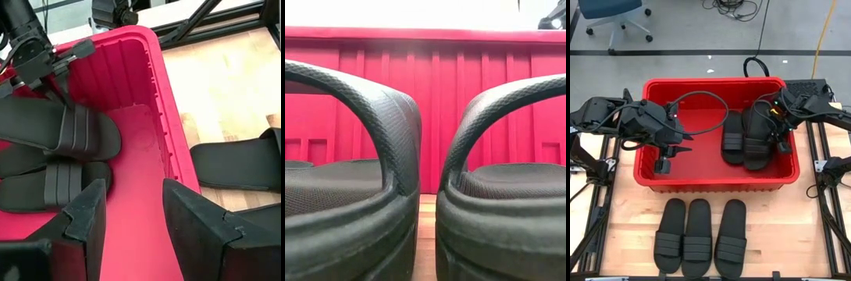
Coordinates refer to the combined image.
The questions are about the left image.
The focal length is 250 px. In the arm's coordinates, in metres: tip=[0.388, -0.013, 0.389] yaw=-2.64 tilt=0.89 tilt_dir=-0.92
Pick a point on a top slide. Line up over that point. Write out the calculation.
Top slide: pixel (22, 124)
Going straight down, the gripper lands at: (161, 264)
Error right in the image ≈ -0.209 m
Error up in the image ≈ 0.212 m
Image right, in the arm's axes = (cos(yaw), sin(yaw)) = (cos(-2.64), sin(-2.64)) = (-0.877, -0.481)
Image up, in the arm's axes = (-sin(yaw), cos(yaw)) = (0.481, -0.877)
Move = error right × image right + error up × image up = -0.209 × (-0.877, -0.481) + 0.212 × (0.481, -0.877) = (0.285, -0.085) m
Target = tip + move = (0.388, -0.013) + (0.285, -0.085) = (0.673, -0.098) m
Length of the move = √(0.285² + (-0.085)²) = 0.297 m
Lined up before the move (within 0.02 m)? 0.297 ≥ 0.02, so no
